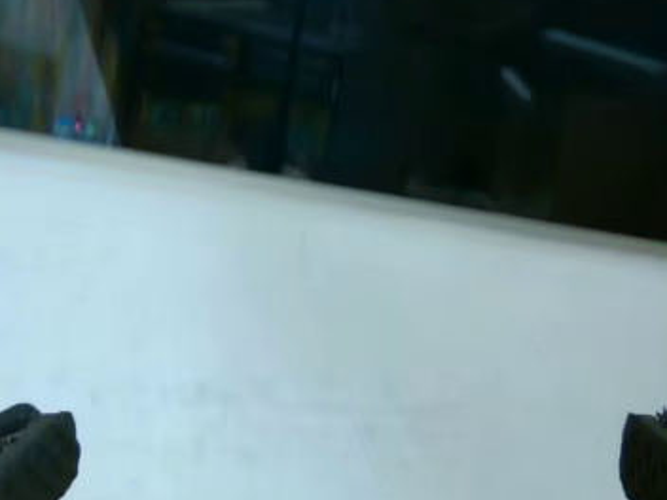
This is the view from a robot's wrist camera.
the depth at the surface at <463, 78>? Answer in a sentence.
=> The surface at <463, 78> lies at roughly 67cm from the camera.
What's the camera's distance to the surface at <442, 21>? Answer in a sentence.
=> The picture puts the surface at <442, 21> at a depth of 65cm.
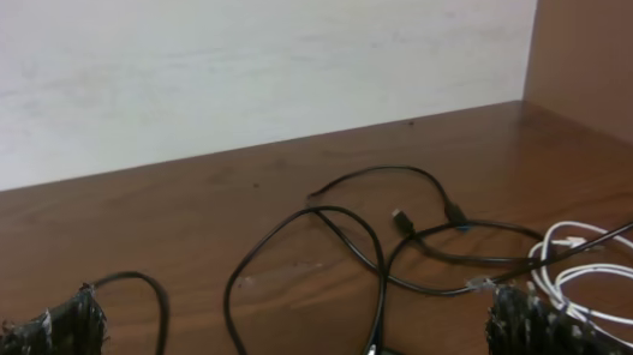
the depth at the surface at <260, 206>? Answer in a sentence.
=> The surface at <260, 206> lies at roughly 46cm from the camera.
What's the camera's distance to the surface at <127, 204>? Answer in a sentence.
=> The picture puts the surface at <127, 204> at a depth of 48cm.
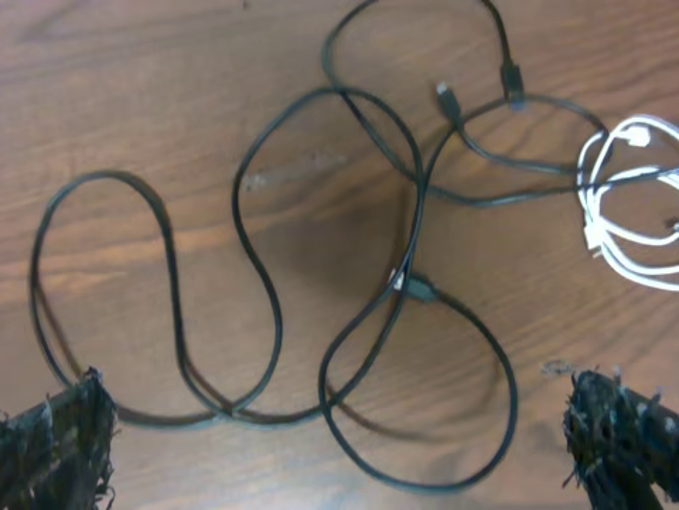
the depth at the surface at <334, 218>? Answer in a sentence.
=> The surface at <334, 218> lies at roughly 34cm from the camera.
What's the camera's distance to the surface at <560, 89>? Answer in a sentence.
=> The picture puts the surface at <560, 89> at a depth of 38cm.
